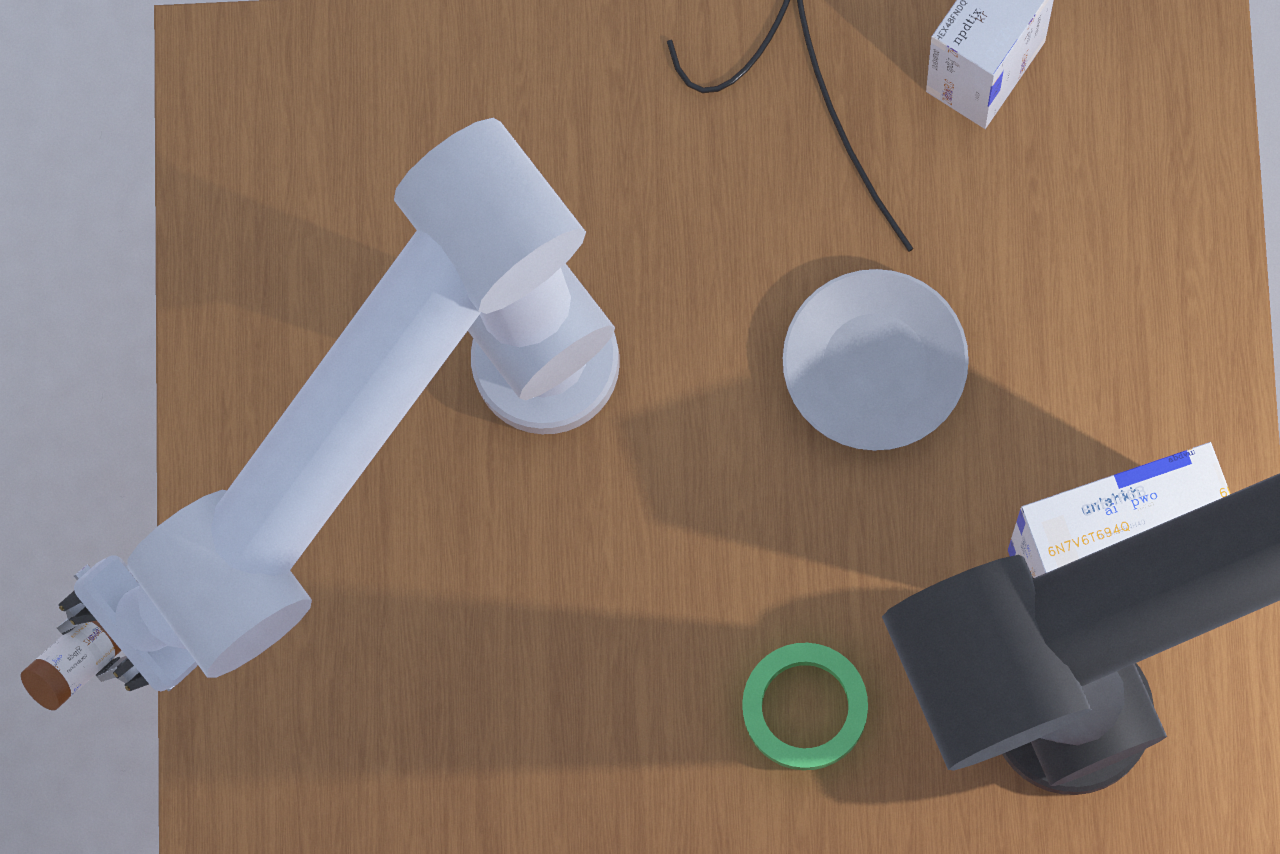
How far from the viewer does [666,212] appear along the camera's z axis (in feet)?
10.626

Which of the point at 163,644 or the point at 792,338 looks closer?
the point at 163,644

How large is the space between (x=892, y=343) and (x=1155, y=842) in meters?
0.498

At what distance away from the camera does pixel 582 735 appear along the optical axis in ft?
10.332

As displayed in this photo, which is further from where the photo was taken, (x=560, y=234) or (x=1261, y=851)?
(x=1261, y=851)

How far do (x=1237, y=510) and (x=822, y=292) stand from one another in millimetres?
784

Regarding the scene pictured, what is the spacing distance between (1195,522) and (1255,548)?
0.045 meters

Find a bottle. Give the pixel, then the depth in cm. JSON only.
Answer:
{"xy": [68, 664], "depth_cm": 297.2}

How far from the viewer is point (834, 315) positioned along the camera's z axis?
10.508ft

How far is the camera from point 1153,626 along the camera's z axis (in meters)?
2.446

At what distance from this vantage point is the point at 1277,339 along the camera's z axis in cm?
411.1

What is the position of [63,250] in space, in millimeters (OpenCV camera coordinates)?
(-677, -207, 4205)

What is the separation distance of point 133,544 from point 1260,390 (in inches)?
58.72

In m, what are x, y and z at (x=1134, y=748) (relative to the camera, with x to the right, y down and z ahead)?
(0.411, 0.267, 2.976)

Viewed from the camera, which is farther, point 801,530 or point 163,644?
point 801,530

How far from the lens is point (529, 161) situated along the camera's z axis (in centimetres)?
269.5

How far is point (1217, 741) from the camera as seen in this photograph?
312.0cm

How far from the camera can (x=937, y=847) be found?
3114 mm
